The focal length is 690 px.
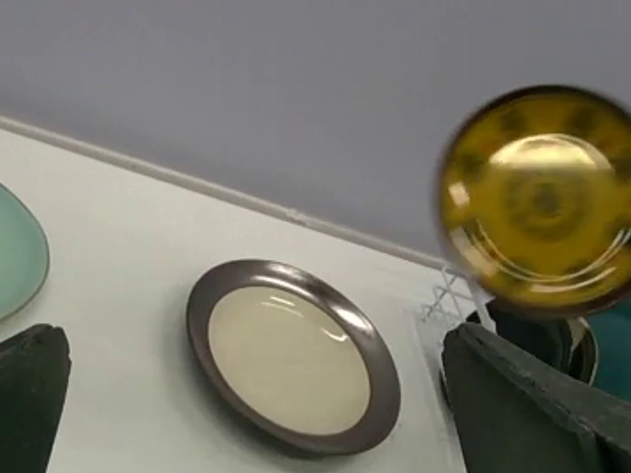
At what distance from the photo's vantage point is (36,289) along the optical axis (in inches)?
21.08

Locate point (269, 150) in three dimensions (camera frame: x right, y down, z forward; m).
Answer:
(-0.054, -0.101, 0.813)

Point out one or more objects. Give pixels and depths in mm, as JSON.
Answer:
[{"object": "lifted yellow plate", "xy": [554, 199], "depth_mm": 451}, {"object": "silver plate", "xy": [292, 356], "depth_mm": 646}]

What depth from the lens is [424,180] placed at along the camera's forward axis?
2.906ft

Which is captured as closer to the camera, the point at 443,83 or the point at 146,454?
the point at 146,454

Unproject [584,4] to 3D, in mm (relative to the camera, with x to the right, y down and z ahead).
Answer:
(287, -248, 755)

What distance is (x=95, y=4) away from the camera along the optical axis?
2.168 feet

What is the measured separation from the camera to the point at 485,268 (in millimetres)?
436

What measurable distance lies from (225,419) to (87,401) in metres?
0.117

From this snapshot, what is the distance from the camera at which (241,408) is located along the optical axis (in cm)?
54.6

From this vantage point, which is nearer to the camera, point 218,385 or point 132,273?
point 218,385

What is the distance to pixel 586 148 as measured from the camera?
453 millimetres

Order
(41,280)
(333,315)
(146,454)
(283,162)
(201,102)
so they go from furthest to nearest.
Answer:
(283,162) → (201,102) → (333,315) → (41,280) → (146,454)

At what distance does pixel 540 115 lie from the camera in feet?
1.480

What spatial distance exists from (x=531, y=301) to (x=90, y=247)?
0.395m

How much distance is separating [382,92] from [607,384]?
1.281 feet

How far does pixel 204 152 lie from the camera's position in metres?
0.797

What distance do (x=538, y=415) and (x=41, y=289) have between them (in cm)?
50.7
